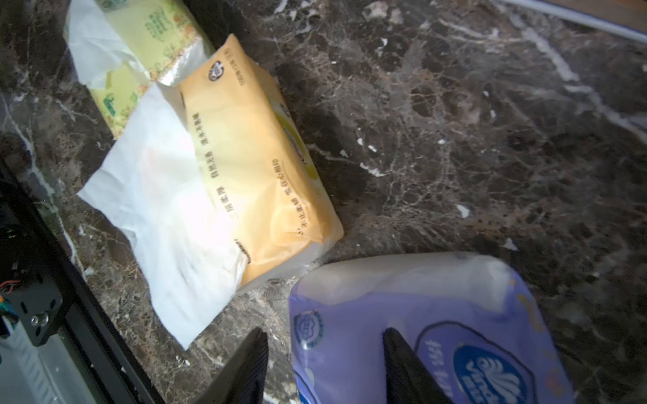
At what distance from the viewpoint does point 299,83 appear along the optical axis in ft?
0.556

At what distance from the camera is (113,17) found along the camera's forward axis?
0.470 feet

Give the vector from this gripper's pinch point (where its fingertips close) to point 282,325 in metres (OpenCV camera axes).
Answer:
(-0.028, 0.029, 0.069)

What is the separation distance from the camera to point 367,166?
151mm

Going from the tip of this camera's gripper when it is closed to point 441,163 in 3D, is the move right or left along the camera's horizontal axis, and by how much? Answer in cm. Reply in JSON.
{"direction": "right", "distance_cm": 7.3}

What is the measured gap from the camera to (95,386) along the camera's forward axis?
0.217 m

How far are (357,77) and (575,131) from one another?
12.5 centimetres

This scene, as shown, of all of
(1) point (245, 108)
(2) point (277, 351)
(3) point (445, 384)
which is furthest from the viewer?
(2) point (277, 351)

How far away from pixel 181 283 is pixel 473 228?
0.166 meters

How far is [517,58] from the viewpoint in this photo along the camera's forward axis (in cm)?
12.9

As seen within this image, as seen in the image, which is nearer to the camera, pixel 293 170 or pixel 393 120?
pixel 293 170

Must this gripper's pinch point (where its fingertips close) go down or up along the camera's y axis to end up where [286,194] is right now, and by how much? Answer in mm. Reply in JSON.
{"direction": "up", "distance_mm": 56}

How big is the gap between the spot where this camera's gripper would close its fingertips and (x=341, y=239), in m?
0.067

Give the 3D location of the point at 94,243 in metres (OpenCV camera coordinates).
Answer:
(-0.230, 0.034, 0.231)

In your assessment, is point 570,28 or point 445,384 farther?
point 570,28

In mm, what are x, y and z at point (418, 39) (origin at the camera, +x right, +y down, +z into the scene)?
(63, -101, 146)

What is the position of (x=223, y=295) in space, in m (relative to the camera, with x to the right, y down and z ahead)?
(-0.049, 0.042, 0.116)

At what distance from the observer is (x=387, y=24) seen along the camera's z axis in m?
0.152

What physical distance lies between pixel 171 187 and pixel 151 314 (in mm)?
145

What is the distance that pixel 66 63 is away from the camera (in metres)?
0.261

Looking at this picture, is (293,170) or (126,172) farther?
(126,172)

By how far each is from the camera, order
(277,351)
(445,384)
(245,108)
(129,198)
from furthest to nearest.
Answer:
(277,351)
(129,198)
(245,108)
(445,384)

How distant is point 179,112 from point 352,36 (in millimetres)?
124

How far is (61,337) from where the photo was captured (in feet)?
0.771

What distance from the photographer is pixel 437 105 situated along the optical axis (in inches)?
5.53

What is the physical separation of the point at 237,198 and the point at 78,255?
0.255 metres

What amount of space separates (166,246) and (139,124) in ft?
0.222
